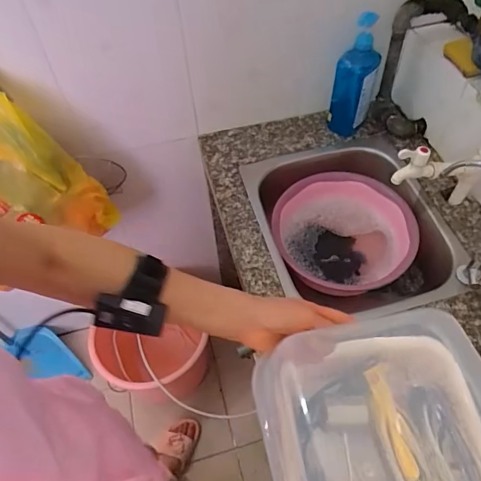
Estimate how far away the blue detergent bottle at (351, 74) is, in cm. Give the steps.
Endpoints: (370, 11), (342, 137)
Physical size ≈ 28.5 cm
Size in pixels = √((370 − 342)² + (137 − 11)²) = 129 px
Focal length ≈ 420 px
Depth = focal length × physical size ÷ size in pixels = 420 × 28.5 ÷ 129 = 92.8 cm
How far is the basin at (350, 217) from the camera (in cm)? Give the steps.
Endpoints: (272, 233), (419, 233)
Physical size ≈ 32.7 cm
Size in pixels = 419 − 272 = 147 px
Depth = focal length × physical size ÷ size in pixels = 420 × 32.7 ÷ 147 = 93.4 cm
